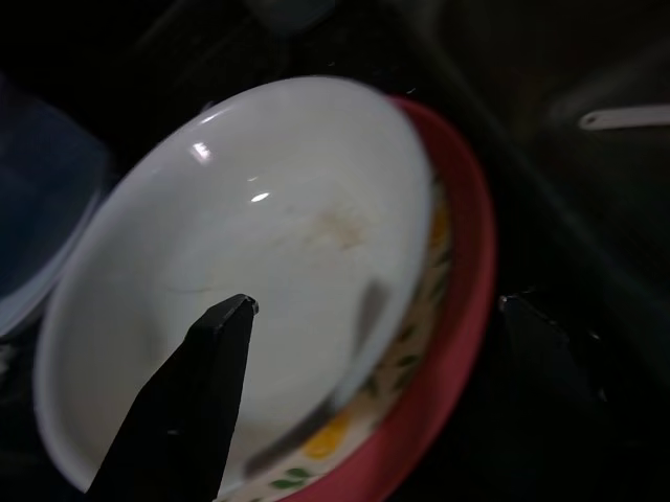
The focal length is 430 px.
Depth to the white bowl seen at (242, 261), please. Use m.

Roughly 0.191 m.

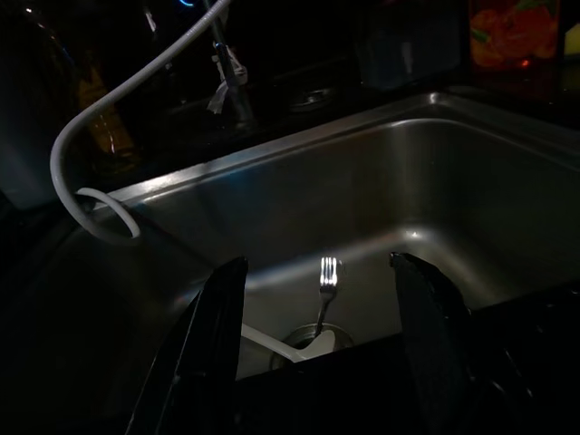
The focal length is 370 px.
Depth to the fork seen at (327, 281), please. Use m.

Roughly 0.500 m.

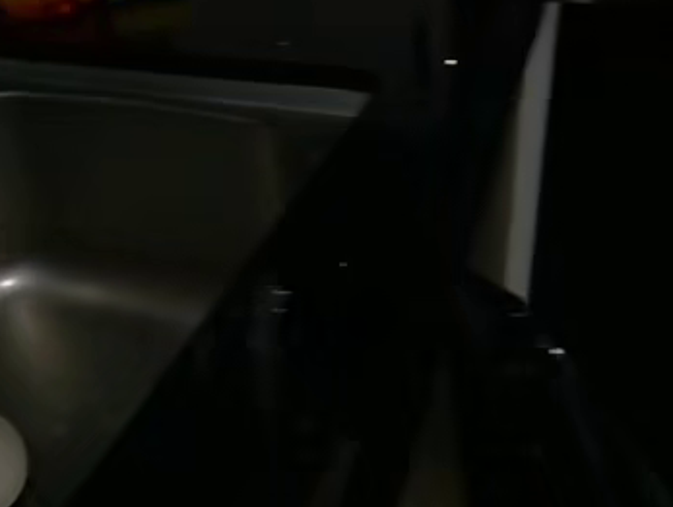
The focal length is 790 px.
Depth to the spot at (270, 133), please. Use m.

Roughly 0.534 m.

